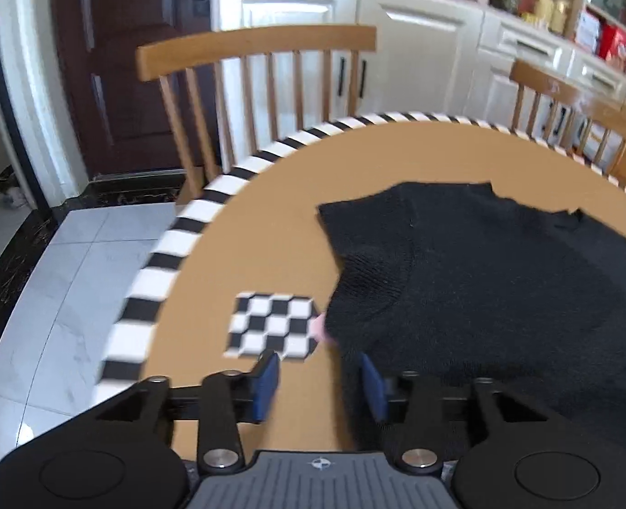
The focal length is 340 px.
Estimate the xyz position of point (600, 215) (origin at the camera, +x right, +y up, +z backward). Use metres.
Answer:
(0.438, 0.073, -0.382)

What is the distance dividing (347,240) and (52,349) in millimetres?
1292

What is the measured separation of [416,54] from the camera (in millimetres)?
972

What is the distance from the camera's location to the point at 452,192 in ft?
1.11

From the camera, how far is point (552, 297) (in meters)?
0.24

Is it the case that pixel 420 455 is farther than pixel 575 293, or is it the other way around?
pixel 575 293

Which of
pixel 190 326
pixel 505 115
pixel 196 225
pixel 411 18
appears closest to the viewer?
pixel 190 326

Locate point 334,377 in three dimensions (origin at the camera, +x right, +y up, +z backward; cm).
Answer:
(1.3, -7.6, -20.2)

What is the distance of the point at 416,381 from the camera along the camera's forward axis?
0.319 ft

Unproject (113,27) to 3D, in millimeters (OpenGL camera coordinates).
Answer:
(-972, 1137, -1174)

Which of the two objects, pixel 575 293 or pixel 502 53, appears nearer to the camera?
pixel 575 293

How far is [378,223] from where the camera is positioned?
297mm

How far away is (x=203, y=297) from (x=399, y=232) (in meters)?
0.17

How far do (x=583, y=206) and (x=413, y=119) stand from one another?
308 mm

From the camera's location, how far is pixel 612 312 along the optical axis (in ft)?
0.74

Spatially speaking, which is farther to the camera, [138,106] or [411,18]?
[138,106]

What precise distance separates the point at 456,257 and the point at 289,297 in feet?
0.47

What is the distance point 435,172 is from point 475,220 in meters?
0.11

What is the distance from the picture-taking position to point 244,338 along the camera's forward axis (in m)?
0.22

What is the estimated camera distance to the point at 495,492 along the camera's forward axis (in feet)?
0.14

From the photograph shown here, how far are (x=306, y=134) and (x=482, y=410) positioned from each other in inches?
16.68

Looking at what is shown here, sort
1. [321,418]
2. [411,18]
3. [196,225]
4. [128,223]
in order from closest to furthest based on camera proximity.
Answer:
1. [321,418]
2. [196,225]
3. [411,18]
4. [128,223]

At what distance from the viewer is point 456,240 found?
0.28 m
